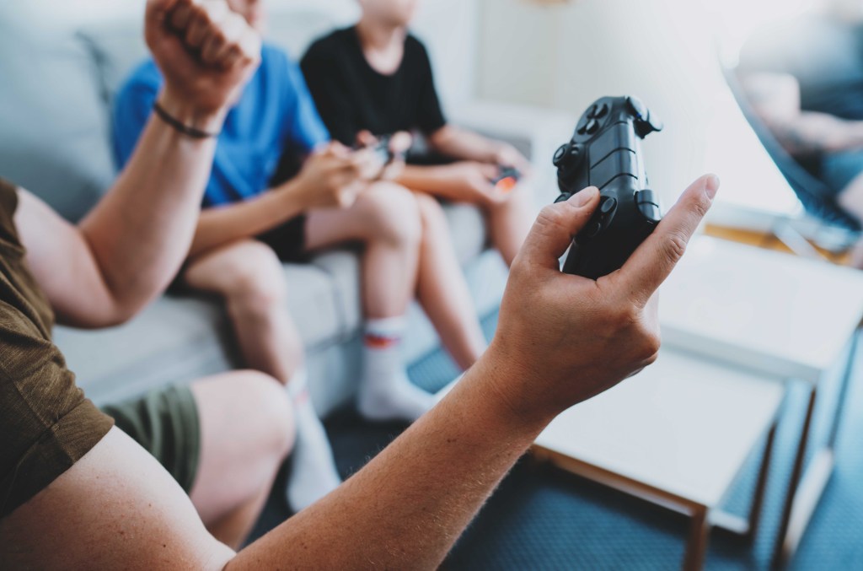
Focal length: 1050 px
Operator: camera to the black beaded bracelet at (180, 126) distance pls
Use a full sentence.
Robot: Measured from the camera, the black beaded bracelet at (180, 126) is 40.8in away.
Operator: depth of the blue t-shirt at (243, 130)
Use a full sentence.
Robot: Looking through the camera, the blue t-shirt at (243, 130) is about 63.3in away.
